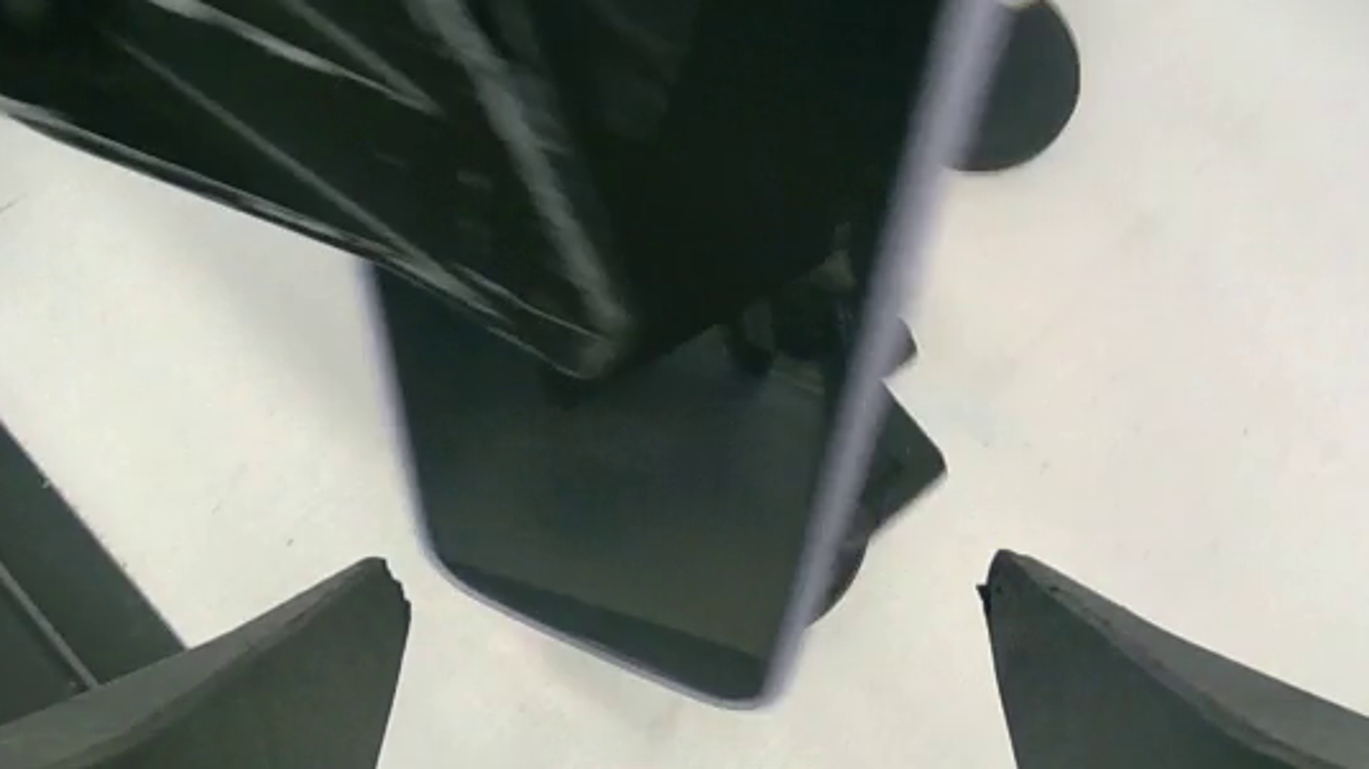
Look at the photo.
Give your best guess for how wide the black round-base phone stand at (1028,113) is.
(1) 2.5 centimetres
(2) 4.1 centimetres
(2) 4.1 centimetres
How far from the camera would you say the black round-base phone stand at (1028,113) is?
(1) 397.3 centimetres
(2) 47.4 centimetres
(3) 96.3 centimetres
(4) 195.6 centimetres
(2) 47.4 centimetres
